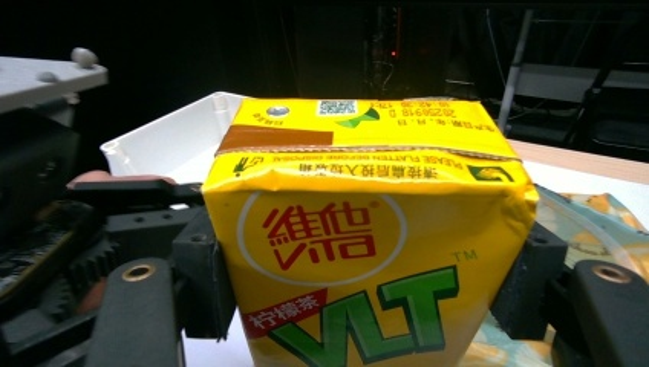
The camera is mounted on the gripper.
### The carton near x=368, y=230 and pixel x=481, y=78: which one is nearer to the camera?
For the carton near x=368, y=230 versus pixel x=481, y=78, closer to the camera is the carton near x=368, y=230.

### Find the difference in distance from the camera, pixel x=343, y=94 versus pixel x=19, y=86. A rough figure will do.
The depth gap between pixel x=19, y=86 and the farther pixel x=343, y=94 is 1629 mm.

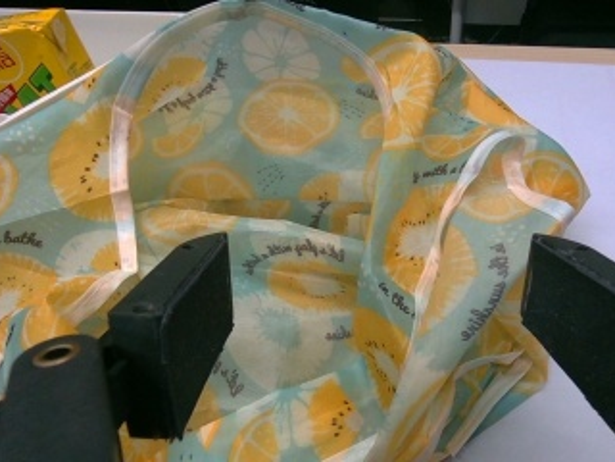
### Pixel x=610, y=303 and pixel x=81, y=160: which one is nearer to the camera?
For pixel x=610, y=303 versus pixel x=81, y=160, closer to the camera is pixel x=610, y=303.

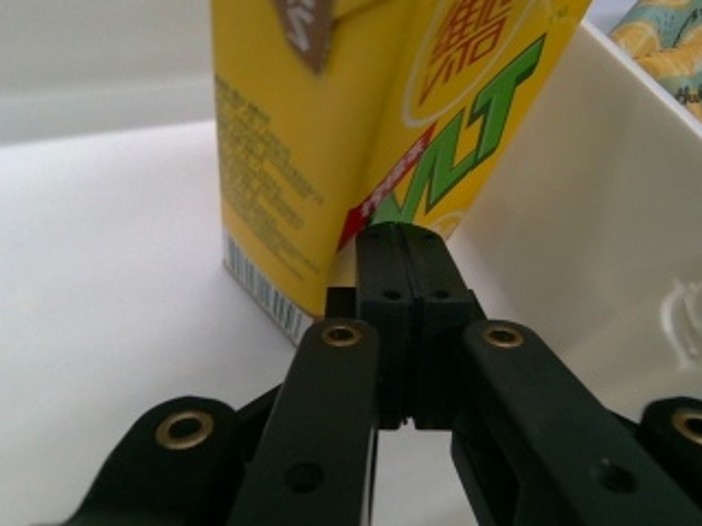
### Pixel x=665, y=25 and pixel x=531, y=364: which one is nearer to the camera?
For pixel x=665, y=25 versus pixel x=531, y=364, closer to the camera is pixel x=531, y=364.

